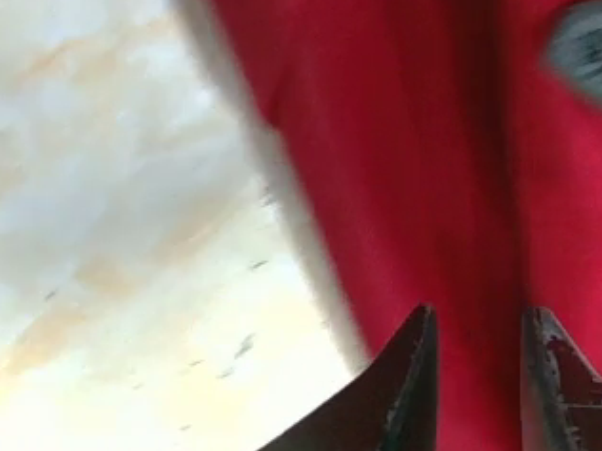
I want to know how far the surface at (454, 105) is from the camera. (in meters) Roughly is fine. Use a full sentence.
The surface at (454, 105) appears at a camera distance of 0.18 m.

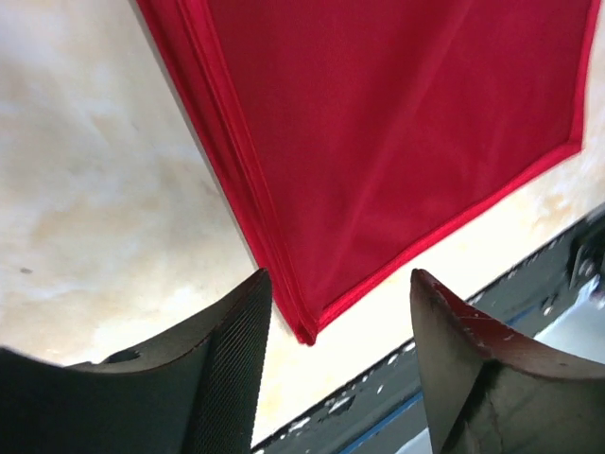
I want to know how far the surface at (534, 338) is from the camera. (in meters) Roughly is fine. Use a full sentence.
The surface at (534, 338) appears at a camera distance of 0.38 m.

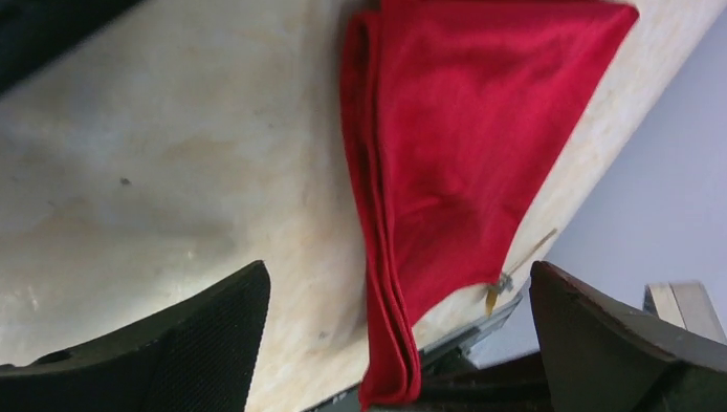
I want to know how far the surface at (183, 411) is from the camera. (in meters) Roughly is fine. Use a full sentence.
The surface at (183, 411) appears at a camera distance of 0.09 m.

